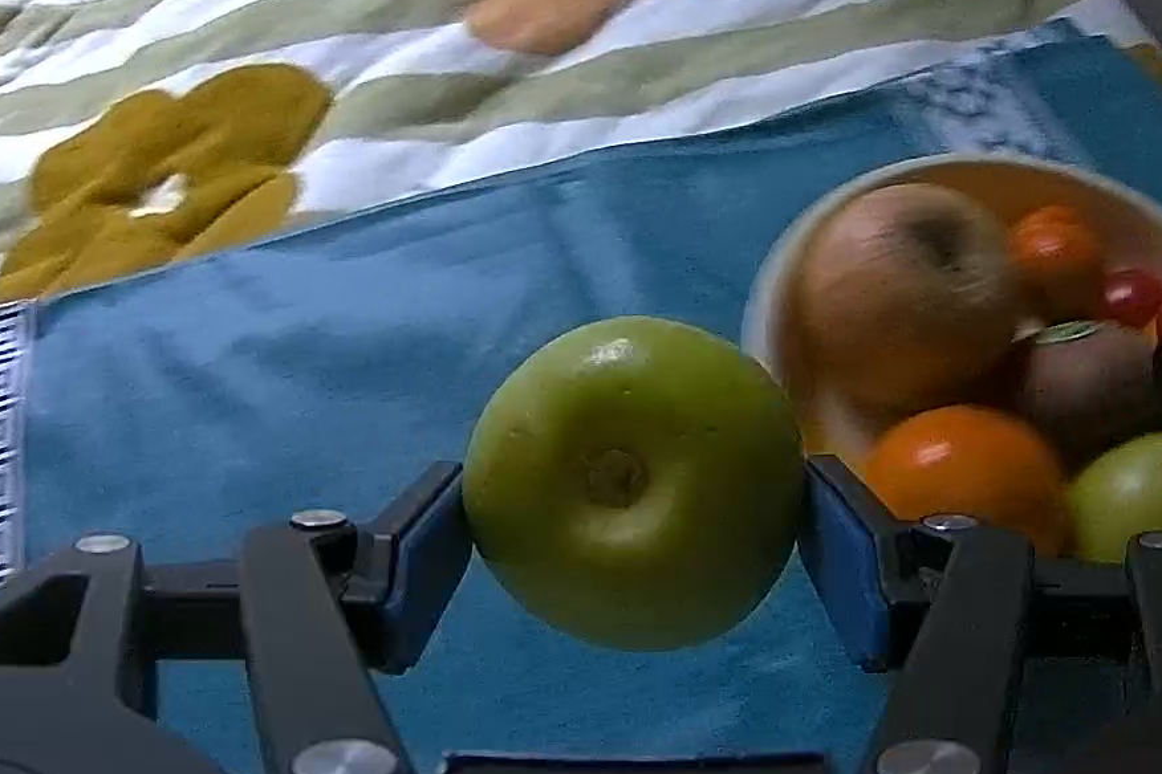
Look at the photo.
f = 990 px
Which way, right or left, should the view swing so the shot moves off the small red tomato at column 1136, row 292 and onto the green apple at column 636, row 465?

left

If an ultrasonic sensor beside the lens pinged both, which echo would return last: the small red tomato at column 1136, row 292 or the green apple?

the small red tomato

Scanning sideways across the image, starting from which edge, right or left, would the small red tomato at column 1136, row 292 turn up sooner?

right

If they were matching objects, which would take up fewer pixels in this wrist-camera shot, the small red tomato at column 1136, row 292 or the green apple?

the small red tomato

